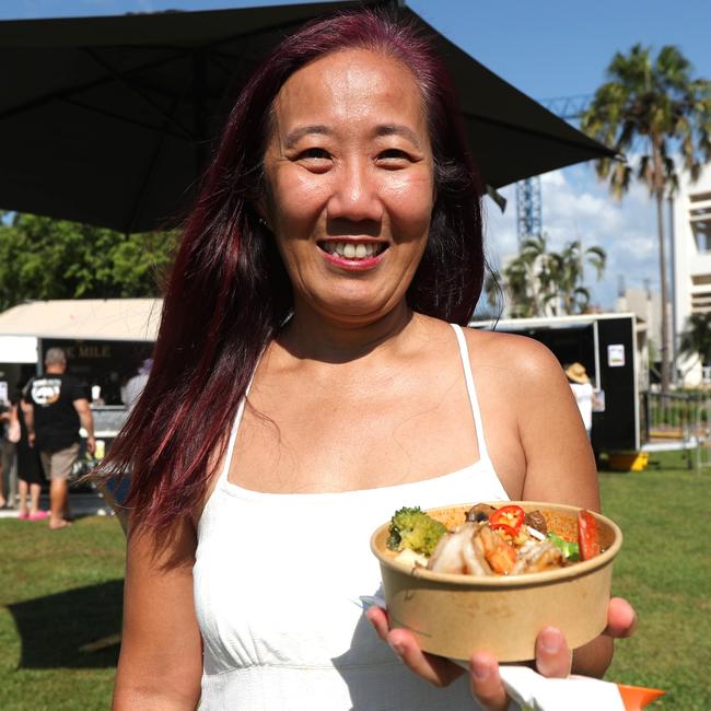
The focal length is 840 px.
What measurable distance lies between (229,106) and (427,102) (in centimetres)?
252

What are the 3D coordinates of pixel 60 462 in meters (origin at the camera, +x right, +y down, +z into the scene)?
(-3.41, 1.23, 9.73)

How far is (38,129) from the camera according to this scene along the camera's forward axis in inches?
190

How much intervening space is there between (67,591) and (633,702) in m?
6.83

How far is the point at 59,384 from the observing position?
32.2ft

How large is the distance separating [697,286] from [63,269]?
4430 cm

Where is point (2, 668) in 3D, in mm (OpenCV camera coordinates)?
(-2250, 1999, 5363)

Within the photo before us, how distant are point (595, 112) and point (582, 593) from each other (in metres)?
29.4

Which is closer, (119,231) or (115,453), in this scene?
(115,453)

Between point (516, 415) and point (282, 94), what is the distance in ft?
2.54

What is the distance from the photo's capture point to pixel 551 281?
4475 centimetres

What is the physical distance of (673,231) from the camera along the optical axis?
58.1m

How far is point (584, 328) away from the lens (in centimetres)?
1516

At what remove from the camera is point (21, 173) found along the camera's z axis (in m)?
5.18

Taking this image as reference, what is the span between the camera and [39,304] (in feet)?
60.1

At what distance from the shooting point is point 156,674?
1.66 meters

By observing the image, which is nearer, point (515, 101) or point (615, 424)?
point (515, 101)

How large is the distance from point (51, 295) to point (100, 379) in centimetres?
1955

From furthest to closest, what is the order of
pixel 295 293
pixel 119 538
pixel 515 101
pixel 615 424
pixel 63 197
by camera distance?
pixel 615 424 > pixel 119 538 > pixel 63 197 > pixel 515 101 > pixel 295 293

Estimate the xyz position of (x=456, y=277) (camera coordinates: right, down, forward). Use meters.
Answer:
(0.24, -0.18, 1.96)

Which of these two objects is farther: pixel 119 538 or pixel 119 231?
pixel 119 538

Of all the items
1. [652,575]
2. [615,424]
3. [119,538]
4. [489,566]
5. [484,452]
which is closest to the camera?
[489,566]

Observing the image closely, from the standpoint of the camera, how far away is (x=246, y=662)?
4.83 feet
